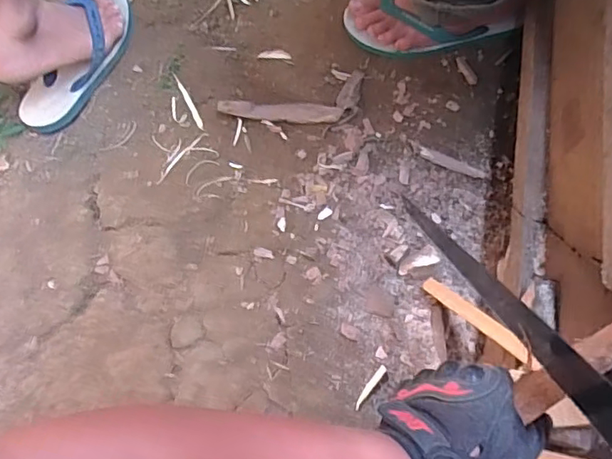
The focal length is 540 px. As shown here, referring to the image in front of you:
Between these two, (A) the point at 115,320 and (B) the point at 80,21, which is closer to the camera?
(A) the point at 115,320

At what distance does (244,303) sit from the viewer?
671mm

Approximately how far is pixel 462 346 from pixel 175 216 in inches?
15.80

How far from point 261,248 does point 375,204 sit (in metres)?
0.161

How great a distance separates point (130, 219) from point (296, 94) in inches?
11.28

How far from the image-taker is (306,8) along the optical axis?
81.5 centimetres

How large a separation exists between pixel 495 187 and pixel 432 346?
0.240 m

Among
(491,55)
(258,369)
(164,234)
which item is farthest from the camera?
(491,55)

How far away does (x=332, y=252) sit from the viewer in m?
0.696

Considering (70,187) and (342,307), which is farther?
(70,187)

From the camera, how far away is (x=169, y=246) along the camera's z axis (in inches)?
27.82

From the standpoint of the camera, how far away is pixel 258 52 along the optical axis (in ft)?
2.623

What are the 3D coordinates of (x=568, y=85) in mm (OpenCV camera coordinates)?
(322, -177, 654)

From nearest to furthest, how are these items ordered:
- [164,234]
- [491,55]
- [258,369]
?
[258,369], [164,234], [491,55]

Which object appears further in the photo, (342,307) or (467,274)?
(342,307)

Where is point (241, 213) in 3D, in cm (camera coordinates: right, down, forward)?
(-8.5, -2.1, 72.1)

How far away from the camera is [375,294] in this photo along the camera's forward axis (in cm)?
67.5

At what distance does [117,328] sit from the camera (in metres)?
0.669

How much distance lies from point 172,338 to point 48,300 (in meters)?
0.166

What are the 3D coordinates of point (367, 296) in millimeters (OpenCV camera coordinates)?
(77, 84, 675)

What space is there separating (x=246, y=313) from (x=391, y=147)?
29.8cm

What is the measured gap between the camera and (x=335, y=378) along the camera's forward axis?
63.8 cm

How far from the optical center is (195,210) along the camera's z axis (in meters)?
0.728
